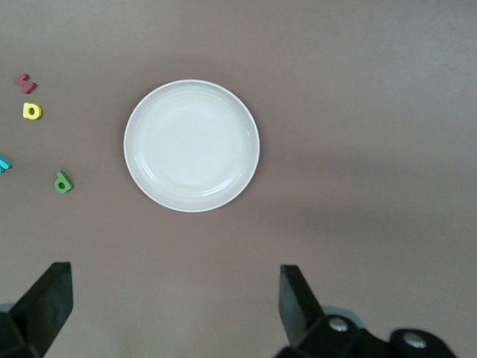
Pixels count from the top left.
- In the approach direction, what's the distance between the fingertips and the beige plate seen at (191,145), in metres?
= 0.377
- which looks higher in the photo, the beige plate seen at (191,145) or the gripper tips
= the beige plate seen at (191,145)
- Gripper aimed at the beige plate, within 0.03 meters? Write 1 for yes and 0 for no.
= 1
